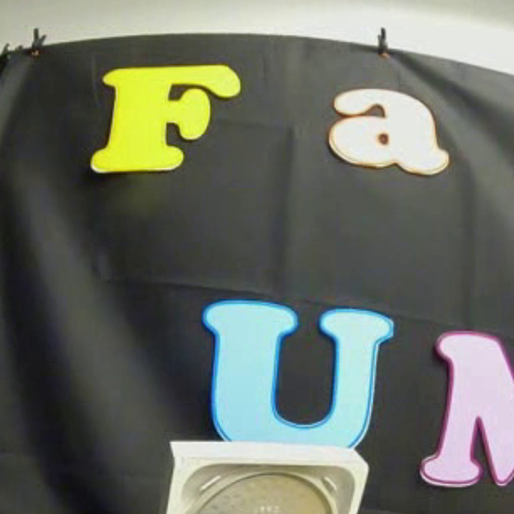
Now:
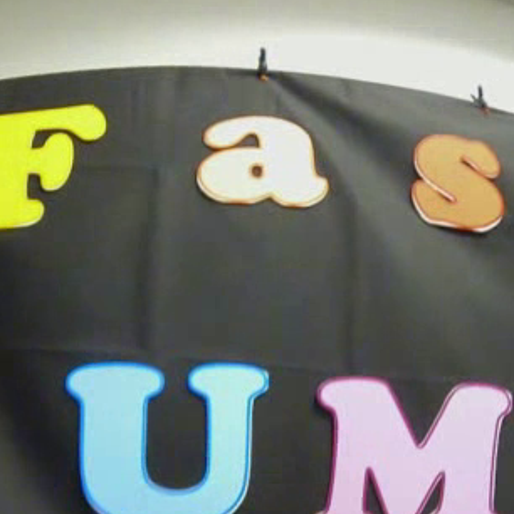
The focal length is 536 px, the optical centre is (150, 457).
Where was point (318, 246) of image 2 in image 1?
[439, 211]
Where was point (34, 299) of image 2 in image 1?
[171, 238]
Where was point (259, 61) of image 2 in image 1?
[379, 39]
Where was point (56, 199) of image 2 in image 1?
[194, 147]
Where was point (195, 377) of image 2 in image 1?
[326, 319]
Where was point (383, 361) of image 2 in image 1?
[496, 321]
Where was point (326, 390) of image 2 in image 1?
[445, 342]
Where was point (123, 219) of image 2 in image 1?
[258, 171]
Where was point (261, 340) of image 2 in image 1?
[387, 291]
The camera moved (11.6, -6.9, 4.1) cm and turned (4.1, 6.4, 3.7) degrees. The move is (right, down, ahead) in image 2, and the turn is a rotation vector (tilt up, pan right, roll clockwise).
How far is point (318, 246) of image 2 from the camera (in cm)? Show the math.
Match in image 1: (439, 211)
Lens distortion: too large to triangulate
Estimated depth ≈ 82.3 cm
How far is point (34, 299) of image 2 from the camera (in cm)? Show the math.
Match in image 1: (171, 238)
Lens distortion: too large to triangulate
Estimated depth ≈ 87.4 cm
